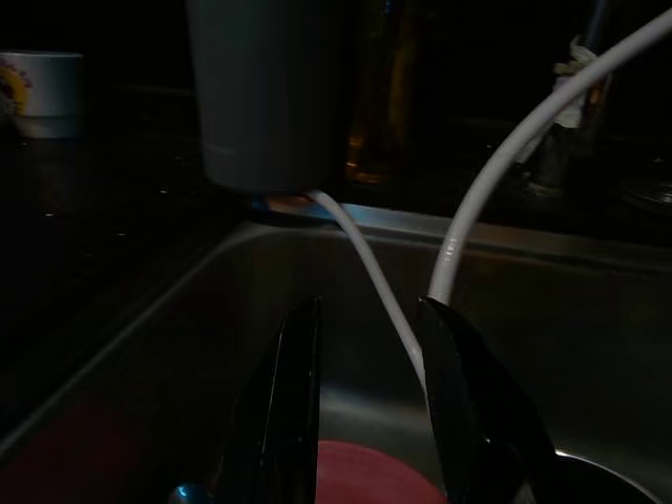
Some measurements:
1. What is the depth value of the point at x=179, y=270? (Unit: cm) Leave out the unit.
28.4
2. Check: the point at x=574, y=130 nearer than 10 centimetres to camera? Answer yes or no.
No.
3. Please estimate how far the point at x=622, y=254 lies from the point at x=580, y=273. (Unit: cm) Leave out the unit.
4.0
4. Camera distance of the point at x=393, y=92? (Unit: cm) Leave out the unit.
36.0
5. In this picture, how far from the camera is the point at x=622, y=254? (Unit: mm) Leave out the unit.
345
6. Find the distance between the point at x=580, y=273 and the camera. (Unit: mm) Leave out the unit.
343
